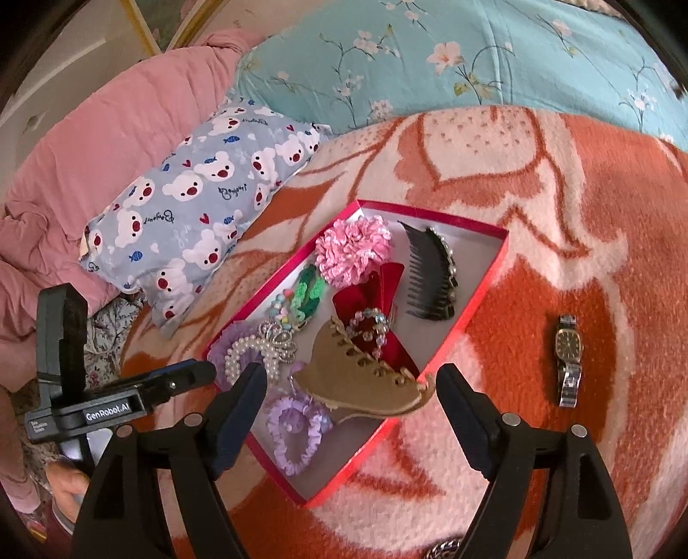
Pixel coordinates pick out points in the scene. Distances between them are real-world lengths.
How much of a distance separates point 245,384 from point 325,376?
76mm

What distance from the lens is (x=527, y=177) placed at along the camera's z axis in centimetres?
26.7

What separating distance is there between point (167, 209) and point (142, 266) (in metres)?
0.108

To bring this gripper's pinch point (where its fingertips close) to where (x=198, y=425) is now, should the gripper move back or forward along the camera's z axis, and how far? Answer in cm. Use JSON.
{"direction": "back", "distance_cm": 6.1}

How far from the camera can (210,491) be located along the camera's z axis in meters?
0.045

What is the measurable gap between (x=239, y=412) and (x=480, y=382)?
6.47 inches

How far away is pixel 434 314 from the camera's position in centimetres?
21.3

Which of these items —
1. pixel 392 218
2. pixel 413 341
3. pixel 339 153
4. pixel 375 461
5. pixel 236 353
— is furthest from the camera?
pixel 339 153

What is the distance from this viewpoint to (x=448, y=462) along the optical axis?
14.4 cm

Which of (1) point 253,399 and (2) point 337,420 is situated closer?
(1) point 253,399

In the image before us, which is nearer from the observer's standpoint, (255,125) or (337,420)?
(337,420)

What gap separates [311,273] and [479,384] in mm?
213

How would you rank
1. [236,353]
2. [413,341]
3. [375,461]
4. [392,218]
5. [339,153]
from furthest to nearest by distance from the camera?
1. [339,153]
2. [392,218]
3. [236,353]
4. [413,341]
5. [375,461]

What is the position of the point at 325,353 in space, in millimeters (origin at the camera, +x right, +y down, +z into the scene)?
(-17, 40, 185)

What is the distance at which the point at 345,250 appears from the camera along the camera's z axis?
10.69 inches

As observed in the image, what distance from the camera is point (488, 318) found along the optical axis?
200 mm

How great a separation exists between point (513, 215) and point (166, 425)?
19.94 inches

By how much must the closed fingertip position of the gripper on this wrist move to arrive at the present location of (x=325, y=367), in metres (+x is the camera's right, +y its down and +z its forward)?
(-0.017, 0.011, 0.041)

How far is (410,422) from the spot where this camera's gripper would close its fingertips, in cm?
8.1

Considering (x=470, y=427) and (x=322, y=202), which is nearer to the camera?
(x=470, y=427)

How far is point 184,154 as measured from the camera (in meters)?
0.383

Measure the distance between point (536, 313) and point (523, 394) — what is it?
0.074 meters

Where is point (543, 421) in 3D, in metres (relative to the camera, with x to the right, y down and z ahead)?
(0.139, 0.090, 0.137)

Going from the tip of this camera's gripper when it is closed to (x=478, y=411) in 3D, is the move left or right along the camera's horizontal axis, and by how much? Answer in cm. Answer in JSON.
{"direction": "right", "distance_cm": 4.3}

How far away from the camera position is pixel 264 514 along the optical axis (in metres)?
0.150

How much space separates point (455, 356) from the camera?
0.631ft

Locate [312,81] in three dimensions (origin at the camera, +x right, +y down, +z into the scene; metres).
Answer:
(-0.079, -0.459, 0.429)
